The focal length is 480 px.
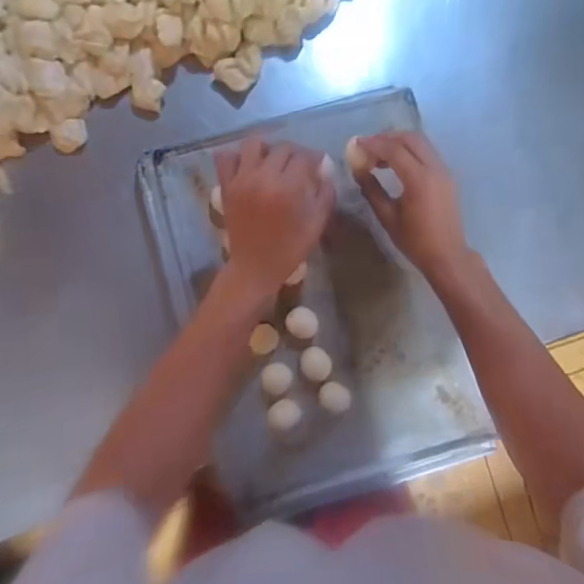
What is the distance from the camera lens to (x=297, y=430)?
1.916 ft

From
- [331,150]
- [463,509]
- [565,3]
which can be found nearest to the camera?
[331,150]

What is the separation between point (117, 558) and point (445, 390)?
0.42 metres

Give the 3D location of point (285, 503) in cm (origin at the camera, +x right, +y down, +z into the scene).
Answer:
(-0.8, 26.1, 58.9)

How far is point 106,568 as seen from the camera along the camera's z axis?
0.31 m

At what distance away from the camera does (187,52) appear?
0.59 metres

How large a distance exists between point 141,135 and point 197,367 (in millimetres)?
341

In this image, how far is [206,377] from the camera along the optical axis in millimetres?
444

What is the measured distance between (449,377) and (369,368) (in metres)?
0.10

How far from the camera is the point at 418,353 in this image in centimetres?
60.2

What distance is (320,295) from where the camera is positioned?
591 millimetres

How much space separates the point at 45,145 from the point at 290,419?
1.494ft

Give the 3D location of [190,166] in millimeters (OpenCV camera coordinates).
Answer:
(-121, -150, 571)

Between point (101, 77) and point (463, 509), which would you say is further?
point (463, 509)

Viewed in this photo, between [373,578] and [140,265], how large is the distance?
487 millimetres

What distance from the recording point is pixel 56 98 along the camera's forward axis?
564 mm

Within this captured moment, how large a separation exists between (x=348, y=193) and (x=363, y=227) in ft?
0.15

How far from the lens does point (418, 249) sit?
0.47 metres

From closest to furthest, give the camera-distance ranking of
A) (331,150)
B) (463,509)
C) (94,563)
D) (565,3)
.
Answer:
(94,563), (331,150), (565,3), (463,509)

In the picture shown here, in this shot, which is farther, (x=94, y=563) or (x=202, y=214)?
(x=202, y=214)

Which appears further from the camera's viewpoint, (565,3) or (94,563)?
(565,3)

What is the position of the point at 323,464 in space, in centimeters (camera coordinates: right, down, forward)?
(3.9, 21.5, 59.2)

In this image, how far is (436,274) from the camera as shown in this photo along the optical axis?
1.534ft
